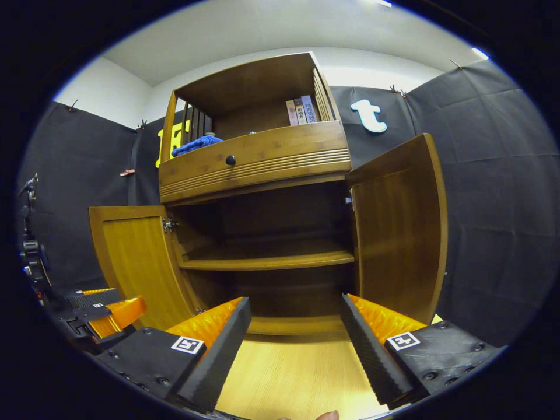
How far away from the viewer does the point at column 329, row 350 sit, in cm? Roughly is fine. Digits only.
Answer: 43
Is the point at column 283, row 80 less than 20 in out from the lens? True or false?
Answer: false
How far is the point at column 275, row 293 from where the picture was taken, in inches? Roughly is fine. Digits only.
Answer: 33
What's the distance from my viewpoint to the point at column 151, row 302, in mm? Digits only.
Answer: 363
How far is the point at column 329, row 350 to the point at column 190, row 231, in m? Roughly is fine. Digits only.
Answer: 0.69
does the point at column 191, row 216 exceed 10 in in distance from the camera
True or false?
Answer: true
